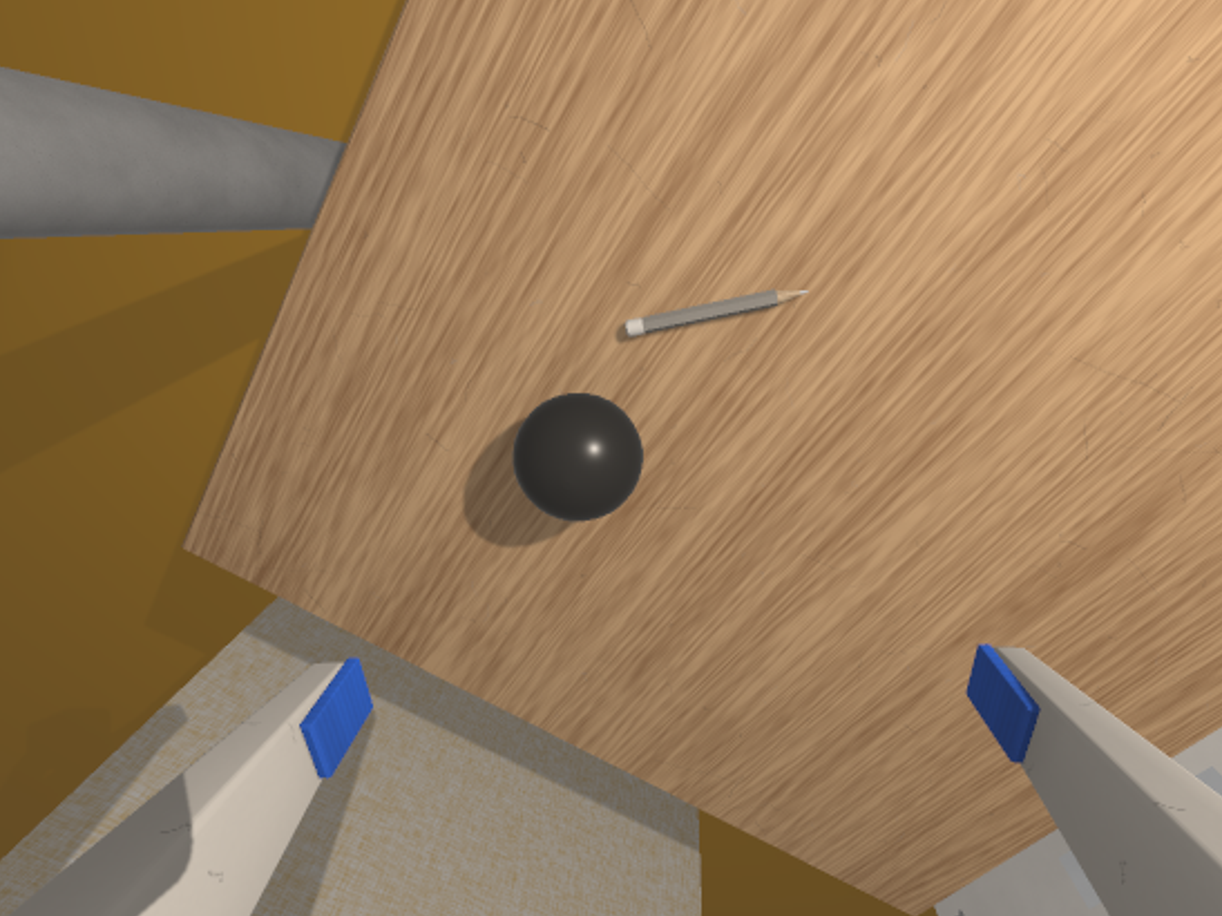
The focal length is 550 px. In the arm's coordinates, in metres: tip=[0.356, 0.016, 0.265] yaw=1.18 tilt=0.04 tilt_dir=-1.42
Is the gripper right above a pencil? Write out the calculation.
Pencil: pixel (709, 311)
Where the gripper would land: (675, 371)
Gap right in the image ≈ 0.016 m
Gap up in the image ≈ 0.032 m
Image right, in the arm's axes = (cos(yaw), sin(yaw)) = (cos(1.18), sin(1.18)) = (0.381, 0.925)
Image up, in the arm's axes = (-sin(yaw), cos(yaw)) = (-0.925, 0.381)
Move = gap right × image right + gap up × image up = 0.016 × (0.381, 0.925) + 0.032 × (-0.925, 0.381) = (-0.024, 0.027) m
New position = tip + move = (0.356, 0.016) + (-0.024, 0.027) = (0.332, 0.043) m
Distance to move = √((-0.024)² + 0.027²) = 0.036 m
Lined up (within 0.02 m)? 0.036 ≥ 0.02, so no
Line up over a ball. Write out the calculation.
Ball: pixel (577, 456)
Where the gripper would land: (675, 371)
Gap right in the image ≈ -0.042 m
Gap up in the image ≈ -0.021 m
Image right, in the arm's axes = (cos(yaw), sin(yaw)) = (cos(1.18), sin(1.18)) = (0.381, 0.925)
Image up, in the arm's axes = (-sin(yaw), cos(yaw)) = (-0.925, 0.381)
Move = gap right × image right + gap up × image up = -0.042 × (0.381, 0.925) + (-0.021) × (-0.925, 0.381) = (0.003, -0.047) m
New position = tip + move = (0.356, 0.016) + (0.003, -0.047) = (0.359, -0.031) m
Distance to move = √(0.003² + (-0.047)²) = 0.047 m
Lined up before the move (within 0.02 m)? 0.047 ≥ 0.02, so no
